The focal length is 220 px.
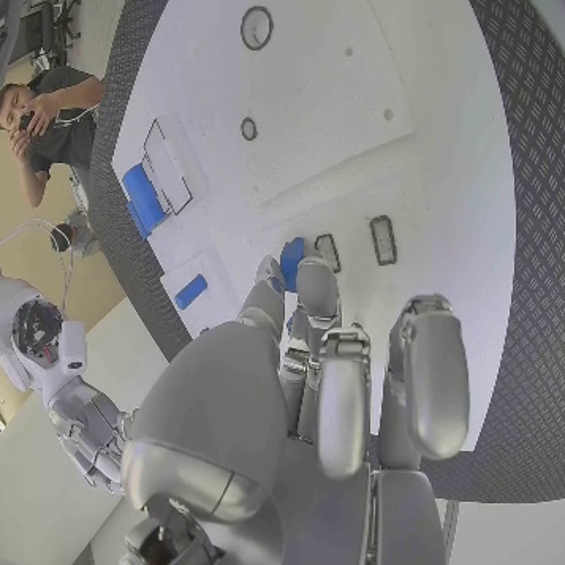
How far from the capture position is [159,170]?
0.585 ft

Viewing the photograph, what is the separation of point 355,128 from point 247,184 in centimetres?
8.2

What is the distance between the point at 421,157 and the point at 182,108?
17.6 cm

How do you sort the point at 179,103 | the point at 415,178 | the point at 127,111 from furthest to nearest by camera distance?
the point at 127,111, the point at 179,103, the point at 415,178

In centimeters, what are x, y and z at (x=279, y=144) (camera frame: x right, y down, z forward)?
(-0.1, -6.9, 12.6)

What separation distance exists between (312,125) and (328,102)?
0.56 inches

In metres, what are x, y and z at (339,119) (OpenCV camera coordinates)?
(0.031, -0.069, 0.102)

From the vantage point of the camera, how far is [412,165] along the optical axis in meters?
0.098

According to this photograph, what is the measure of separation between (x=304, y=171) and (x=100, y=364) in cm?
136.1

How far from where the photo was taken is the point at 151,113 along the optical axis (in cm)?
17.0

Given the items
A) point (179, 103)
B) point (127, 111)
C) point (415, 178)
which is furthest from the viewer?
point (127, 111)

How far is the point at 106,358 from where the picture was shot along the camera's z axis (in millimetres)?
940

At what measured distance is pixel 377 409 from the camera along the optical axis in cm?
18.1

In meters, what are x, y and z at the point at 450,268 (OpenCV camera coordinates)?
(0.099, -0.009, 0.107)

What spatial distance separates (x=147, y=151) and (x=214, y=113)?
81 mm

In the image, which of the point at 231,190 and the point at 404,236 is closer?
the point at 404,236

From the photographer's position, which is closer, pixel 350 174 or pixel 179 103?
pixel 350 174

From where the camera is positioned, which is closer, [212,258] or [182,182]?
[182,182]

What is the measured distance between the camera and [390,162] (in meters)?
0.103

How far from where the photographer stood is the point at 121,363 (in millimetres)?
991

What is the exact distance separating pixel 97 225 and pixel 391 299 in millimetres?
613

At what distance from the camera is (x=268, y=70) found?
0.348 ft

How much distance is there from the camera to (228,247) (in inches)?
7.86
